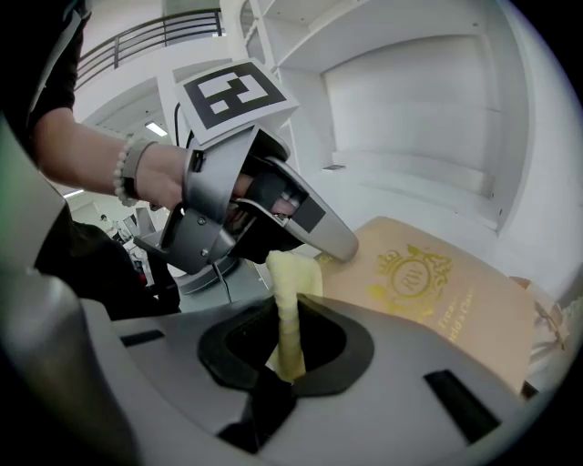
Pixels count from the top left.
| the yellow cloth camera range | 7.0 cm |
